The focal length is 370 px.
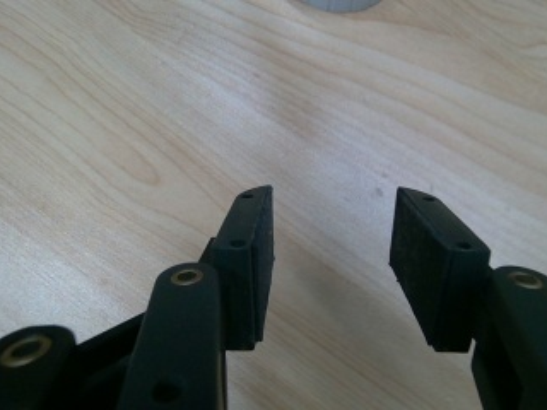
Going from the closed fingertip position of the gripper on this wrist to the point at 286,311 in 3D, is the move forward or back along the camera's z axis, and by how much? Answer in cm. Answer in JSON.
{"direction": "forward", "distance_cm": 2.3}

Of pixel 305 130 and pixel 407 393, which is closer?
pixel 407 393

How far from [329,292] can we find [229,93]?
91mm

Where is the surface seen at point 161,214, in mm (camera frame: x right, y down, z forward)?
(-42, 4, 144)

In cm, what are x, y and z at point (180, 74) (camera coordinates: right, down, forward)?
(-3.9, -5.5, 16.0)

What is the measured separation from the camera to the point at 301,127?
0.504ft

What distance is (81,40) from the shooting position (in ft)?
0.539

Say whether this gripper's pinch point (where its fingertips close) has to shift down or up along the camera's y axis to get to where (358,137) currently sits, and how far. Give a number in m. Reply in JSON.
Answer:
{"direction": "up", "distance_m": 0.035}

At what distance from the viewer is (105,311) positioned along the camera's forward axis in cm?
13.5

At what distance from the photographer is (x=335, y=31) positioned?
0.166m

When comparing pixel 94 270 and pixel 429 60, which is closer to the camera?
pixel 94 270

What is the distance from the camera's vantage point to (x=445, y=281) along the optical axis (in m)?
0.069

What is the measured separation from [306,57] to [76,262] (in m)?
0.123

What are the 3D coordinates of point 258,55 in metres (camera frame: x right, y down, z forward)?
(-0.006, -0.065, 0.163)

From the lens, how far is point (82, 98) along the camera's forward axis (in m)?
0.157

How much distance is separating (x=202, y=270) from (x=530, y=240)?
0.447 ft

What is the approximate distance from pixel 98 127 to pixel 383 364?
5.59 inches

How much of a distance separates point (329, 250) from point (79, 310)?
9.1cm

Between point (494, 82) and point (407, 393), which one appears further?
point (494, 82)

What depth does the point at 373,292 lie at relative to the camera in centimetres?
13.6

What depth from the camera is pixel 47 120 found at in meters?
0.154

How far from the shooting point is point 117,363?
6.5 cm

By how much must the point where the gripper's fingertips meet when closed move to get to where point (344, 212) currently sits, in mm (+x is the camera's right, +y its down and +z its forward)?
(10, -3, 33)

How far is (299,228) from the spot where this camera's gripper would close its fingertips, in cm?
3.2

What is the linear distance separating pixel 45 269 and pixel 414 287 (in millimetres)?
126
